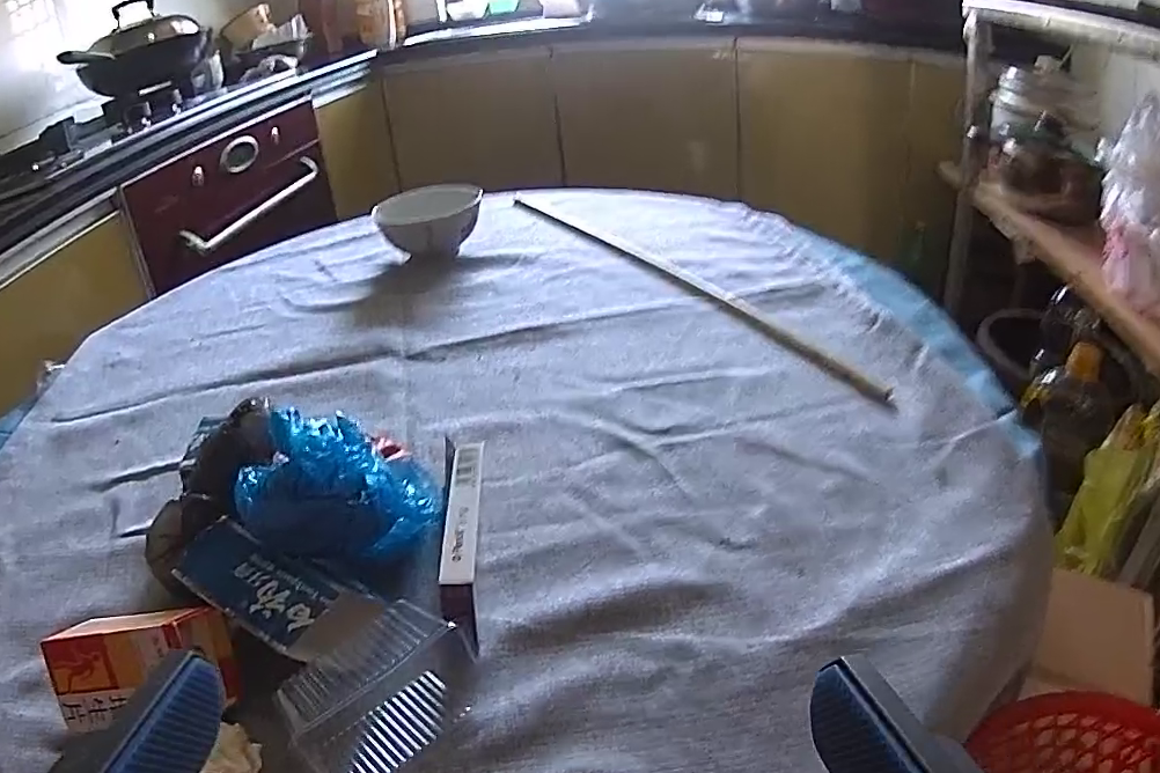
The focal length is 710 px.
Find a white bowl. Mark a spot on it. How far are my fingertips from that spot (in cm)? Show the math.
Where the fingertips would meet: at (515, 643), depth: about 12.9 cm
White bowl: at (430, 218), depth: about 67.8 cm
Forward = object depth - fingertip depth = 67.8 - 12.9 = 54.9 cm
Right of the fingertips: about -8.0 cm
Down from the fingertips: about -26.4 cm
Total distance = sqrt(forward^2 + right^2 + down^2) = sqrt(54.9^2 + (-8.0)^2 + (-26.4)^2) = 61.4 cm
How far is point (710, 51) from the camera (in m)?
1.396
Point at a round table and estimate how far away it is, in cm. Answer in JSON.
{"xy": [729, 559], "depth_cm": 34.8}
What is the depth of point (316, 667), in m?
0.288
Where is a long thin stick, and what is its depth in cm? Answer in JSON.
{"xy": [703, 288], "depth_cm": 59.6}
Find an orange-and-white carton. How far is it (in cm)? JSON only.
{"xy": [126, 656], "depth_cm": 26.8}
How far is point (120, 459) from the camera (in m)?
0.500
